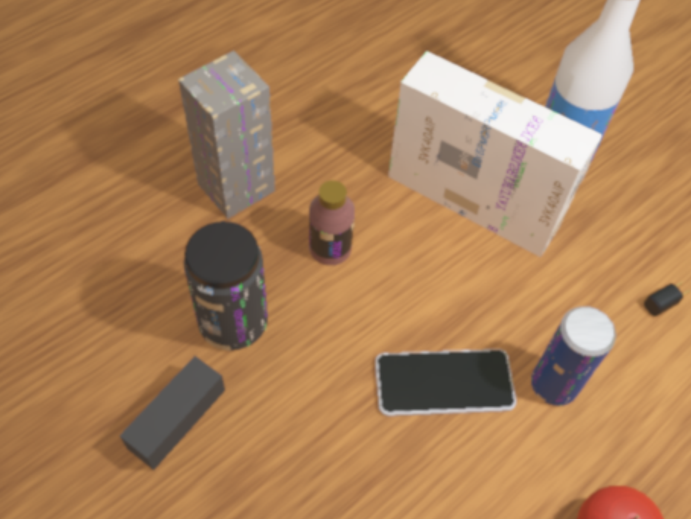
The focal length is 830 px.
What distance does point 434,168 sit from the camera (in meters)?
0.976

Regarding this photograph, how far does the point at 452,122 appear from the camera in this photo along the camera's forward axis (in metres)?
0.900

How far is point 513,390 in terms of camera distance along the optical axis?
2.913 feet

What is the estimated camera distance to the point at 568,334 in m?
0.783

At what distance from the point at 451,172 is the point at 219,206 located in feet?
0.914

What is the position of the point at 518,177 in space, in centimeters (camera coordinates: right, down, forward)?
(18.9, -9.0, 90.5)

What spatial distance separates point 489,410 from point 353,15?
61.8 cm

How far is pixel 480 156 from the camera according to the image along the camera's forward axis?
0.915m

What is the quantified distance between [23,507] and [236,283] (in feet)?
1.000

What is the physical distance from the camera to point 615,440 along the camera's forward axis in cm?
87.0

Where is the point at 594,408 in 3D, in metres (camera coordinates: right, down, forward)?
(0.268, 0.160, 0.888)

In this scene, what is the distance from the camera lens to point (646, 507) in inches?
29.96

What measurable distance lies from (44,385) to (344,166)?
1.441 feet

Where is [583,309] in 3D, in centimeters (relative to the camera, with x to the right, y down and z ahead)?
(23.0, 4.8, 79.8)

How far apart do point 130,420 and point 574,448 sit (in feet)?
1.524

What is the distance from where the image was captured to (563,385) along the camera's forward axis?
84.0 centimetres

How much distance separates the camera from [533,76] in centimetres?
114.4
